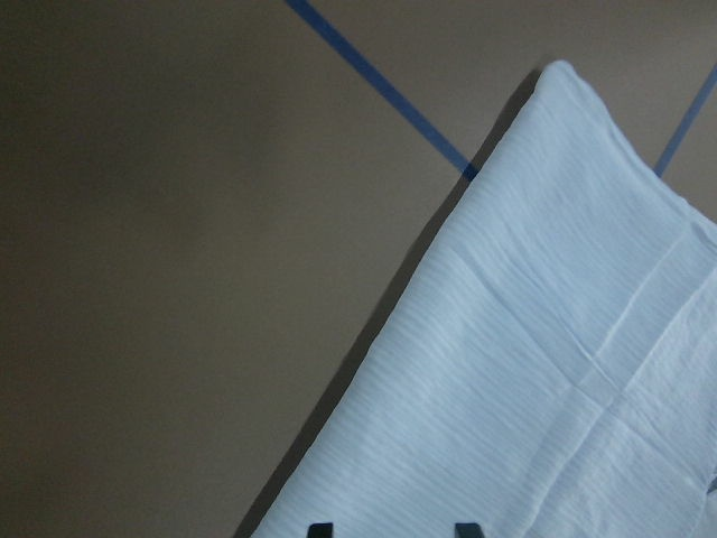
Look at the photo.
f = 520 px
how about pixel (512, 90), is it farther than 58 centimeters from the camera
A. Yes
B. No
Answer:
B
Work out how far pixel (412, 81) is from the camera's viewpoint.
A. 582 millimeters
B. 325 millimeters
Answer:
B
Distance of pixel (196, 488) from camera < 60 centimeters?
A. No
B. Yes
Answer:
B
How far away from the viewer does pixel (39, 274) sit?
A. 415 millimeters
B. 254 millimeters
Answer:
B
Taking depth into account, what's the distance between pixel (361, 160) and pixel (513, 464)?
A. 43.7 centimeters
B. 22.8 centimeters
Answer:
B
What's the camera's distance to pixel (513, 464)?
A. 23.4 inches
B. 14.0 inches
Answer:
B
